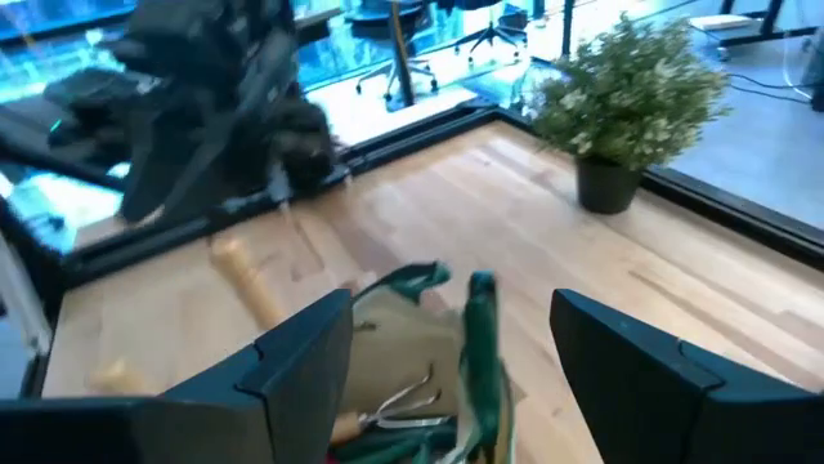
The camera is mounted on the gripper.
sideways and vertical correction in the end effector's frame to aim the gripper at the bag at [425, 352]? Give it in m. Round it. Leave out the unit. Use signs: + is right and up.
-0.01, -0.12
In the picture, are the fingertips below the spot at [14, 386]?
nope
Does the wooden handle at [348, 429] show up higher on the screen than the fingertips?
nope
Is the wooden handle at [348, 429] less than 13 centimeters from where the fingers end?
nope
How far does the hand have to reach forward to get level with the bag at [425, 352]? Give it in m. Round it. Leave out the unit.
0.14
